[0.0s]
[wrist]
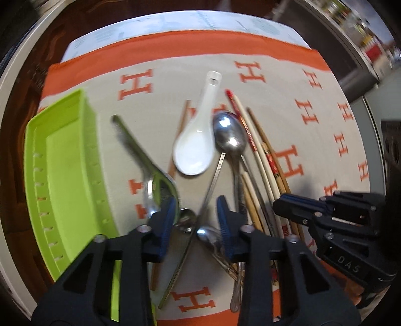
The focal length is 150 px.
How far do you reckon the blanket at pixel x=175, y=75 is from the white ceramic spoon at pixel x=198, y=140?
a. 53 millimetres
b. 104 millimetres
b. 104 millimetres
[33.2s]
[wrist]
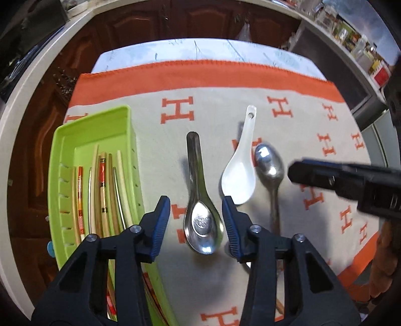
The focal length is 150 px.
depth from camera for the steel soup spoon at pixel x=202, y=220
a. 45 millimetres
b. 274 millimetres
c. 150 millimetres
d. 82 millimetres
c. 150 millimetres
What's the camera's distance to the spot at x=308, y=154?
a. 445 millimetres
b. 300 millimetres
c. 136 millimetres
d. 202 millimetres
d. 202 millimetres
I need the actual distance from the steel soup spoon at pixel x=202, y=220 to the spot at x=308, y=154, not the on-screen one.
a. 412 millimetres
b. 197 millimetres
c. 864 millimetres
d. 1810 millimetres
b. 197 millimetres
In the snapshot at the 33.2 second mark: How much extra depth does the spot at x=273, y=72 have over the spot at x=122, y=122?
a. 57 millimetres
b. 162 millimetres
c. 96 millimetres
c. 96 millimetres
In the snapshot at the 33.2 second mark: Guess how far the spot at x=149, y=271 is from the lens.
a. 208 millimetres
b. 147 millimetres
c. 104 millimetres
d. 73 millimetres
c. 104 millimetres
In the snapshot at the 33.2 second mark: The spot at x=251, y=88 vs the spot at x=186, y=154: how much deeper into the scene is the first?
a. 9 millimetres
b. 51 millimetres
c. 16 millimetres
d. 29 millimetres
b. 51 millimetres
